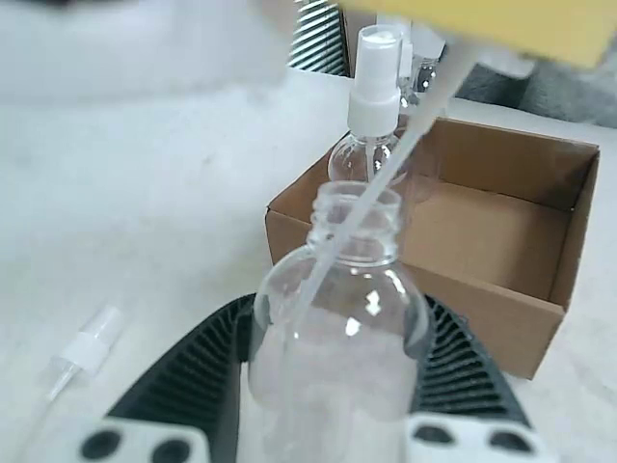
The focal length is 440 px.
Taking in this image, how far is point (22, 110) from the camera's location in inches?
21.36

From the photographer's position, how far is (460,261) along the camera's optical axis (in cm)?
27.8

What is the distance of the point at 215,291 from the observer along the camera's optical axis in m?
0.284

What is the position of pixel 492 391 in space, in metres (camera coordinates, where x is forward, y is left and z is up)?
(0.086, -0.037, -0.032)

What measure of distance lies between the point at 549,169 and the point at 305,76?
327mm

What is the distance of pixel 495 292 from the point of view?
0.629ft

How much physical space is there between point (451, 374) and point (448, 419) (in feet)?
0.050

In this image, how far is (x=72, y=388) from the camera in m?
0.239

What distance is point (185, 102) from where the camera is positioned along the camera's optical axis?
1.683 ft

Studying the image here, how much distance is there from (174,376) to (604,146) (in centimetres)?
40.4

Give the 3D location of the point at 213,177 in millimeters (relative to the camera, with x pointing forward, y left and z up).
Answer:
(389, 80, 44)

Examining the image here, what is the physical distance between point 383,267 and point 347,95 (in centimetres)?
41.4

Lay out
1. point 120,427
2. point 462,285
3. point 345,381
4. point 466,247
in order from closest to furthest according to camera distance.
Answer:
point 120,427 < point 345,381 < point 462,285 < point 466,247

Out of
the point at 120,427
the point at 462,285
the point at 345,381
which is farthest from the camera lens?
the point at 462,285

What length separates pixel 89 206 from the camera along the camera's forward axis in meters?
0.372

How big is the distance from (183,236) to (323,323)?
9.80 inches

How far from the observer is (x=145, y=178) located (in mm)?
397

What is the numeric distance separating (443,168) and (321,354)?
10.41 inches

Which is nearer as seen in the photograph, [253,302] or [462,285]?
[253,302]

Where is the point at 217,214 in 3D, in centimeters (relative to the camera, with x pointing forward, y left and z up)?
(35.0, 6.9, 1.0)

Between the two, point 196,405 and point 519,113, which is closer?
point 196,405

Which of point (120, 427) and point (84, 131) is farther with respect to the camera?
point (84, 131)

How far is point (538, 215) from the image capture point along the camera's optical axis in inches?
11.98
